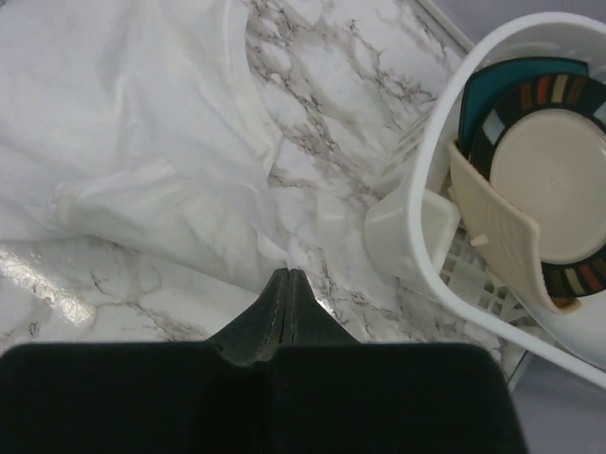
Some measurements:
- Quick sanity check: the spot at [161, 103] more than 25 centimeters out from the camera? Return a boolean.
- True
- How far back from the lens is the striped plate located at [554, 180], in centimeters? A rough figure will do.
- 38 centimeters
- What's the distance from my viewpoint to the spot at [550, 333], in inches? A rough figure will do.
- 16 inches
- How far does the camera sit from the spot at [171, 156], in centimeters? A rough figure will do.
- 40 centimeters
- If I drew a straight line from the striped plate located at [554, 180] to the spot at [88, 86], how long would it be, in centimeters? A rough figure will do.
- 50 centimeters
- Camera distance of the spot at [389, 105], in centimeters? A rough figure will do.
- 47 centimeters
